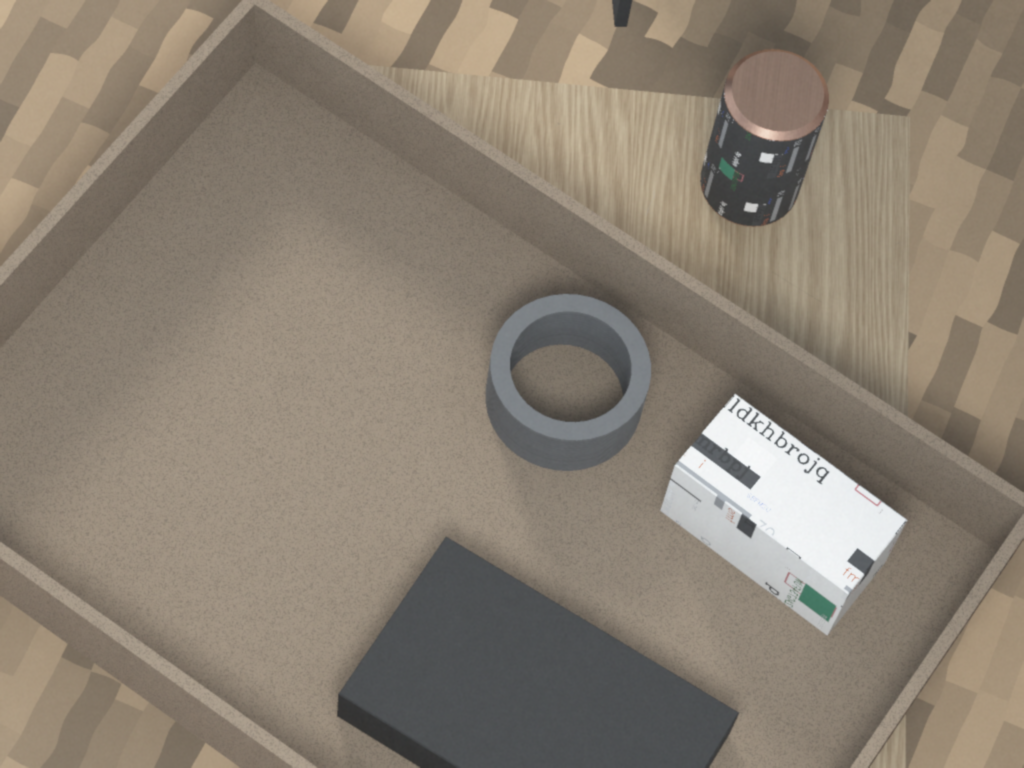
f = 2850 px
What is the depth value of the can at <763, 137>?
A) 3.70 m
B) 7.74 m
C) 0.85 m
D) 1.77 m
D

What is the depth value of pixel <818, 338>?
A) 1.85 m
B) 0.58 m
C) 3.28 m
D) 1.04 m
A

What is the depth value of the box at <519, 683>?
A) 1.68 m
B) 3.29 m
A

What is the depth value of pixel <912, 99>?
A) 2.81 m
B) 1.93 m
B

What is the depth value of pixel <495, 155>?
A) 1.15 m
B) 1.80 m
B

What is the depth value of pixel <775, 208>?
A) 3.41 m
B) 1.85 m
B

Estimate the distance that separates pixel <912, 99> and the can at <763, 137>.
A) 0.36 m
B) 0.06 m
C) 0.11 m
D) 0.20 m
D

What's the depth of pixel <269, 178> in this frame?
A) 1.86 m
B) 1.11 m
A

